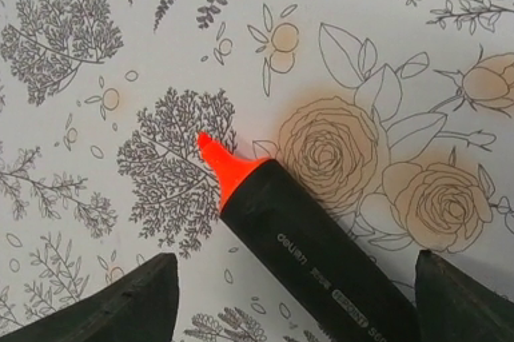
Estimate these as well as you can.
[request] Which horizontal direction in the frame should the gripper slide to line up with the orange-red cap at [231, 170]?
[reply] left
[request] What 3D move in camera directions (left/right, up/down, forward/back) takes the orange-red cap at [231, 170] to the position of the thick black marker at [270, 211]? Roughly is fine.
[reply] right by 13 mm, down by 13 mm and back by 9 mm
